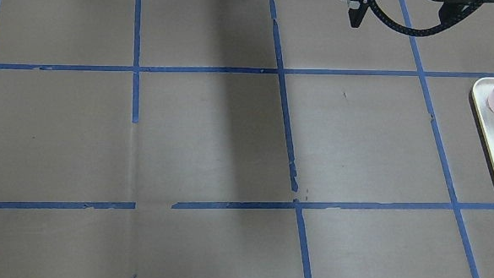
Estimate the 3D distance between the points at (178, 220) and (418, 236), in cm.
34.7
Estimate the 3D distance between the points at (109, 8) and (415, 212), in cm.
59.9
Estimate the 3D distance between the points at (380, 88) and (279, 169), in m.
0.237
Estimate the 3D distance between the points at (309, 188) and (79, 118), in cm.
36.7
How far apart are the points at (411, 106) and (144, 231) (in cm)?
47.7
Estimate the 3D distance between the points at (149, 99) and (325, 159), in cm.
29.1
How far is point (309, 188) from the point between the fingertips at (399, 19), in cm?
35.6
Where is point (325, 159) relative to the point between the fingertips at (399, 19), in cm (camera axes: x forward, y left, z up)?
32.0, -0.4, -16.2
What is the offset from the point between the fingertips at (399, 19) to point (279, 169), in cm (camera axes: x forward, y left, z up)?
31.0, 6.9, -17.7
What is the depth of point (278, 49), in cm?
100.4
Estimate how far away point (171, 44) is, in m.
0.998
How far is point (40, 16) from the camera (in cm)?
101.9
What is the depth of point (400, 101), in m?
0.960
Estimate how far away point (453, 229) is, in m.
0.861
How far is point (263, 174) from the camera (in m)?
0.886
